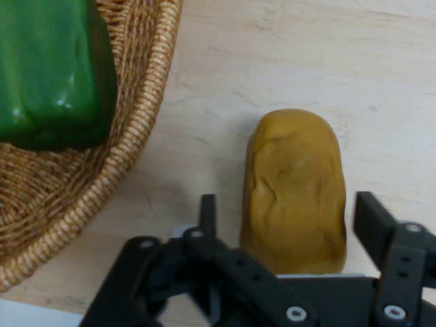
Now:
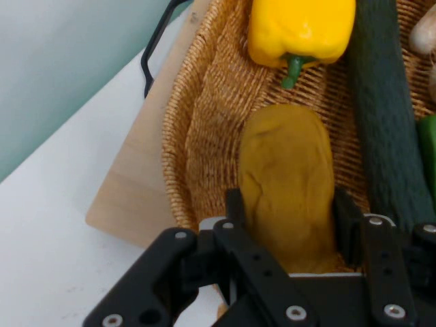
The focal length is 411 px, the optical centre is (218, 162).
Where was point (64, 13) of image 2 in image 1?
out of view
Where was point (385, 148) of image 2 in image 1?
out of view
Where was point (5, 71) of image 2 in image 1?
out of view
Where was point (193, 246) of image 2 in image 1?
on the gripper
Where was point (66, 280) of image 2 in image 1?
out of view
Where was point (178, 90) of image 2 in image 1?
out of view
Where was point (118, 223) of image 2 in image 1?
out of view
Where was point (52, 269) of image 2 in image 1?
out of view
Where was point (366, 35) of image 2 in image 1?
out of view
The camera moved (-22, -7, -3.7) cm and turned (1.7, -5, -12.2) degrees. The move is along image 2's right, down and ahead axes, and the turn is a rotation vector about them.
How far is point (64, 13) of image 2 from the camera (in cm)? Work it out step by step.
In image 1: out of view, so can't triangulate
Estimated depth ≈ 40.3 cm
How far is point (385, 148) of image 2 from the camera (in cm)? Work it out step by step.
In image 1: out of view, so can't triangulate
Estimated depth ≈ 25.5 cm
